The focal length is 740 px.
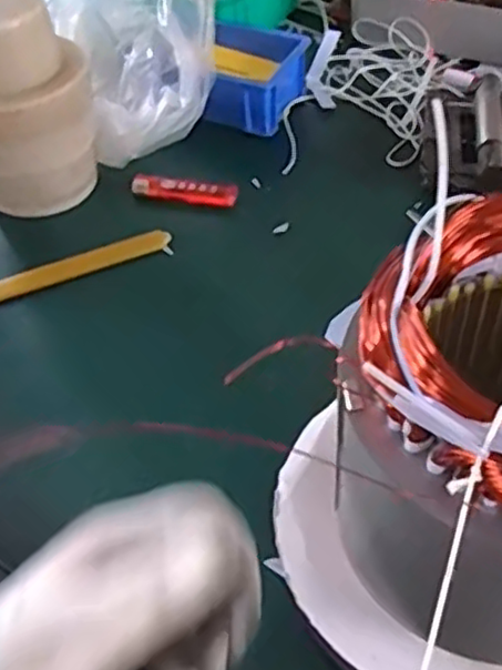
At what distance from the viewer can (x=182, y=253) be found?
1.905 ft

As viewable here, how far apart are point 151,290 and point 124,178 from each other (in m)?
0.134

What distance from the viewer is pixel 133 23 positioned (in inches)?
25.48

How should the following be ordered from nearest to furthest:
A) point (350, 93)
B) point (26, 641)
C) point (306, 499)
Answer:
1. point (26, 641)
2. point (306, 499)
3. point (350, 93)

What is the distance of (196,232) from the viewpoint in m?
0.599

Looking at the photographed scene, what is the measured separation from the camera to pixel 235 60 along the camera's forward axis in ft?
2.169

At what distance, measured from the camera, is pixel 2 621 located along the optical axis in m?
0.276

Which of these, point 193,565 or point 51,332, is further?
point 51,332

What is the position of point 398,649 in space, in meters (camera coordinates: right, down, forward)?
(0.070, 0.150, 0.346)

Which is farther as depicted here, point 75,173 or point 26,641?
point 75,173

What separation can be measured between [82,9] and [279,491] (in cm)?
51.5

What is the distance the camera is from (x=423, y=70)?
729 mm

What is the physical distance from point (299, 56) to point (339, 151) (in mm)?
102

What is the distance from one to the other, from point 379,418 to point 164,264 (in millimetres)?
323

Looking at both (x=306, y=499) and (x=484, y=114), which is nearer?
(x=306, y=499)

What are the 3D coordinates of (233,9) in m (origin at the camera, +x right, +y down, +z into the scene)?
(-0.016, -0.312, 0.716)

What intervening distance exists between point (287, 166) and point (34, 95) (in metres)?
0.211

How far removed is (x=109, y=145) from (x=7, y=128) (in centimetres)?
10.5

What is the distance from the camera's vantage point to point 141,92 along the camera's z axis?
2.100 ft

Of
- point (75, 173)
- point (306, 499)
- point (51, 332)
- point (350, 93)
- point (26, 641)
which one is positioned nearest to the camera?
point (26, 641)

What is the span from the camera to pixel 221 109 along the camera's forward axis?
65.3 centimetres

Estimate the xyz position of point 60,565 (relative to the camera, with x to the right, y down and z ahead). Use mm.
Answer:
(-71, 87, 287)

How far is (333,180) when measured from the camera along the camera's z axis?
2.053ft
